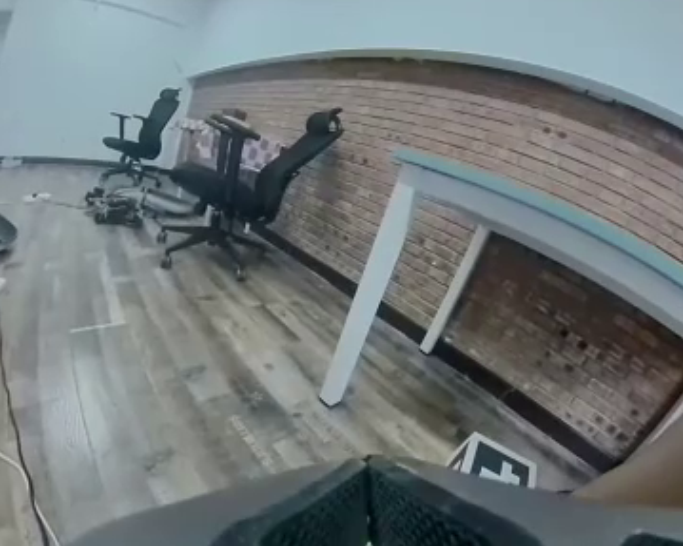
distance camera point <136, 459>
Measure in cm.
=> 48.4 cm
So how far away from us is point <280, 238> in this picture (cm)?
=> 223.2 cm
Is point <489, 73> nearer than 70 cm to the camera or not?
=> no
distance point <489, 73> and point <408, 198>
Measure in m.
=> 1.143 m
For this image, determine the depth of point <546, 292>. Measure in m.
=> 1.072 m
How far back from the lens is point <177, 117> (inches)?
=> 147.9 in
